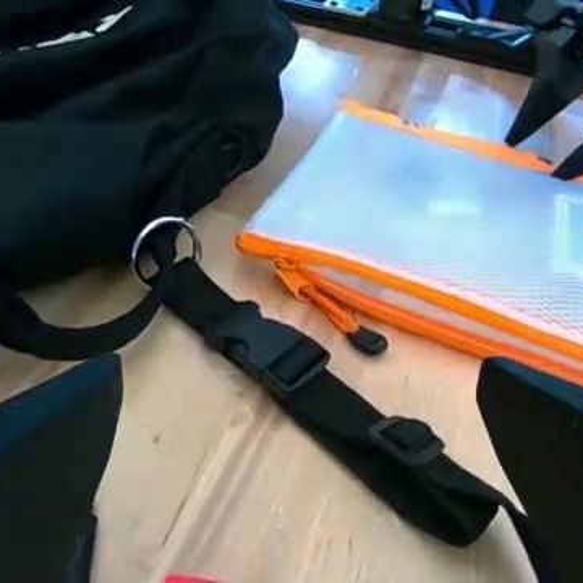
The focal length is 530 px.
the strap @ x=310, y=381 horizontal side vs hand: Right
fingertips to the strap @ x=310, y=381 along approach axis: 0.10m
